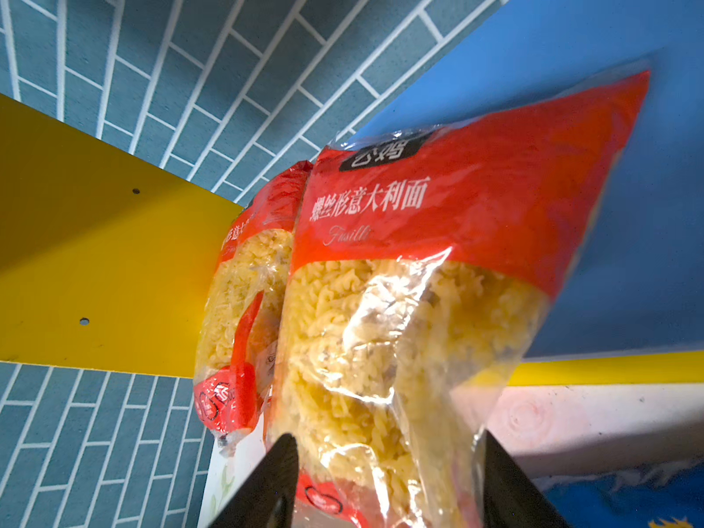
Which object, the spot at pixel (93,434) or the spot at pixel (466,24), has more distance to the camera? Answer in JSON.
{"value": "spot at pixel (93,434)"}
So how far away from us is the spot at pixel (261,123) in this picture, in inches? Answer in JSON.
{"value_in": 17.0}
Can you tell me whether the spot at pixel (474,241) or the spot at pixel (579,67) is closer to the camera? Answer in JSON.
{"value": "spot at pixel (474,241)"}
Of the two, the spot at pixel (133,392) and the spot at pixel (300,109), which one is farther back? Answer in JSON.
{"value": "spot at pixel (133,392)"}
